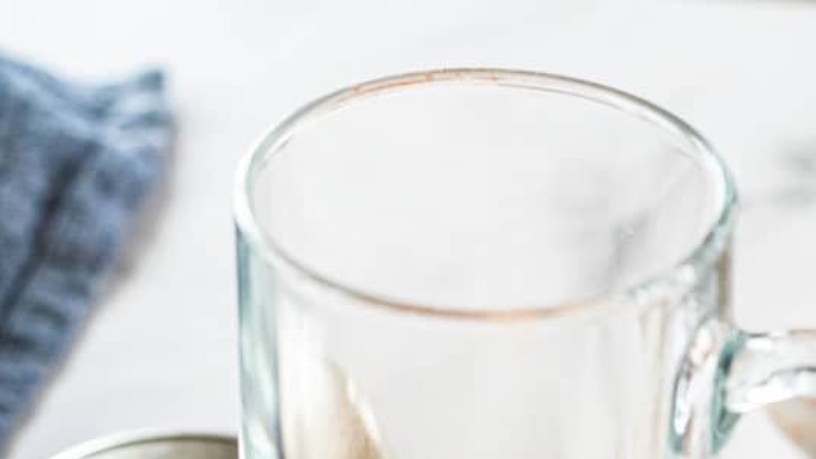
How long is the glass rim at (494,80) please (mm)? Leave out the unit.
74

